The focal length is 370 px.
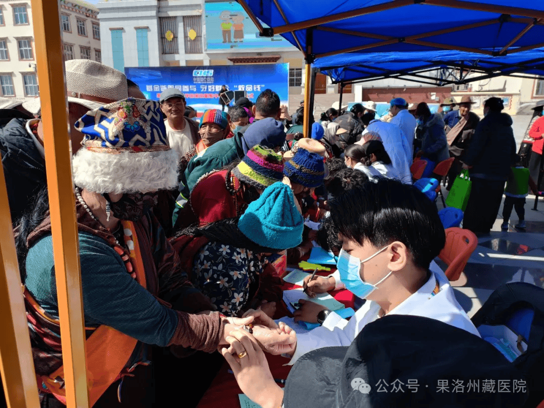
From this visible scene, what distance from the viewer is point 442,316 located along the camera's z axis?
42.6 inches

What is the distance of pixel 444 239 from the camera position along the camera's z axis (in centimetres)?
118

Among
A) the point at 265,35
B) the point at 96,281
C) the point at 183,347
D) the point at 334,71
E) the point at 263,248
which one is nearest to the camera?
the point at 96,281

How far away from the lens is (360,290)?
4.26ft

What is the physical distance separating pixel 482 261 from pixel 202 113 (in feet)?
38.9

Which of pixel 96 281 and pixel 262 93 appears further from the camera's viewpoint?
pixel 262 93

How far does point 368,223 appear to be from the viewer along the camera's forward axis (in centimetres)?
118

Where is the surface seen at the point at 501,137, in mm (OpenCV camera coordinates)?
(3027, -880, 4922)

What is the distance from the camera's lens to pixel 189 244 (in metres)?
1.68

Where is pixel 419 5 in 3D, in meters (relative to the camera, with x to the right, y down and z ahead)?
(1.17, -1.57, 2.95)

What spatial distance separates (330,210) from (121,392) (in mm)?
983

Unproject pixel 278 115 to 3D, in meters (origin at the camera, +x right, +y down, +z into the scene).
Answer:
(0.08, -1.06, 4.47)

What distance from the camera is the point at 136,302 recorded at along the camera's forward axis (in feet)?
3.72

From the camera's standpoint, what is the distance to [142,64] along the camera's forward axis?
29938 millimetres

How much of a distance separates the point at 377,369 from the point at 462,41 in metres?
4.53

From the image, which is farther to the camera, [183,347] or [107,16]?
[107,16]

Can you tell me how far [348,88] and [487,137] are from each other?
2322 centimetres

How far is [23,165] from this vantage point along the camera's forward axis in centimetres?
163

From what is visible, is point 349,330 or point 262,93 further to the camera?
point 262,93

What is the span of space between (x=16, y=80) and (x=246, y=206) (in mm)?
1349

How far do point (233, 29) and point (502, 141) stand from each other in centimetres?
2582

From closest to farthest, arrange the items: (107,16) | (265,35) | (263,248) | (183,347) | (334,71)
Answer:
(183,347) → (263,248) → (265,35) → (334,71) → (107,16)

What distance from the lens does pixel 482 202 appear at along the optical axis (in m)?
5.28
